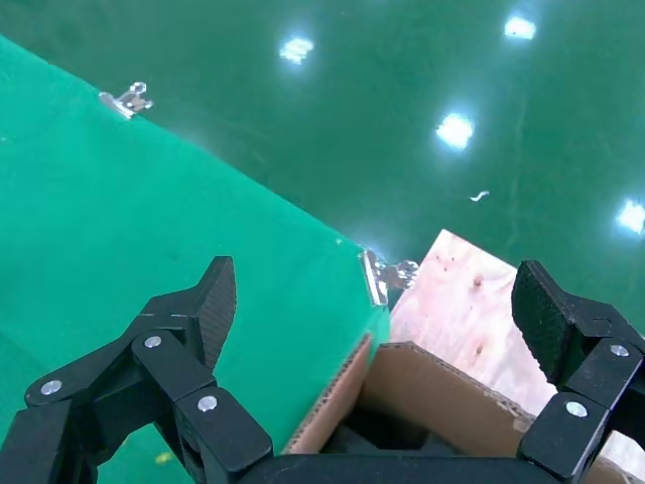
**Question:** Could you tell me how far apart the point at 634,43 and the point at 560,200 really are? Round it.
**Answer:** I get 38 centimeters.

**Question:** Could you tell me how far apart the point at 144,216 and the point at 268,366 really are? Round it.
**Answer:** I get 28 centimeters.

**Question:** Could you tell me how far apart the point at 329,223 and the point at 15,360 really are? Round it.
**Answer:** I get 41 centimeters.

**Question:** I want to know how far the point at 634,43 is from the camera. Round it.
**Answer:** Looks like 73 centimeters.

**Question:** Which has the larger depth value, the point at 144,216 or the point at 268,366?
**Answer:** The point at 144,216 is further away.

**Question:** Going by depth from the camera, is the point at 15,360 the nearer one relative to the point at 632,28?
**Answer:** yes

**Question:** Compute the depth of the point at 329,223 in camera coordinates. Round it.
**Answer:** That's 61 centimeters.

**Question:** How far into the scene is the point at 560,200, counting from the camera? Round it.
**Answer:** The point at 560,200 sits about 60 centimeters away.

